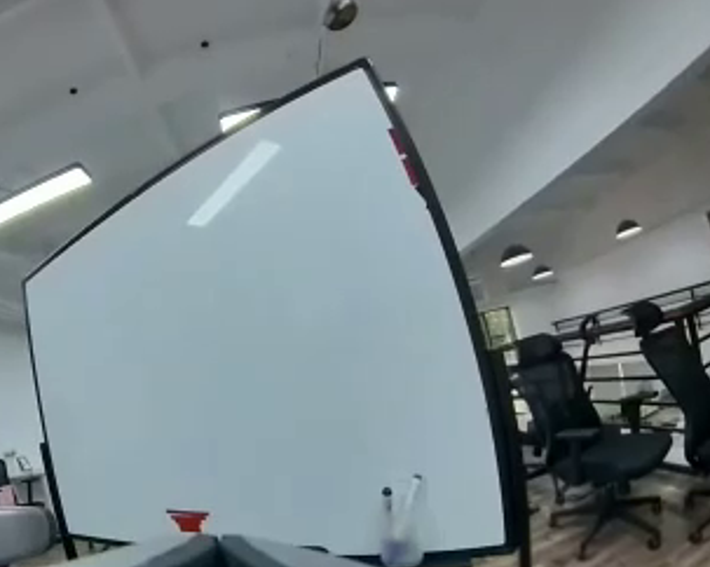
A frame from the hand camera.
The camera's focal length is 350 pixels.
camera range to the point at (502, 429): 2 ft
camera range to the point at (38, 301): 3 ft
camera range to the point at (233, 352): 2 ft
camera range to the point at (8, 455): 7 ft
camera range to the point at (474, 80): 11 ft
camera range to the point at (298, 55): 9 ft
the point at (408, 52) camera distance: 10 ft
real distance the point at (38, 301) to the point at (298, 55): 10 ft
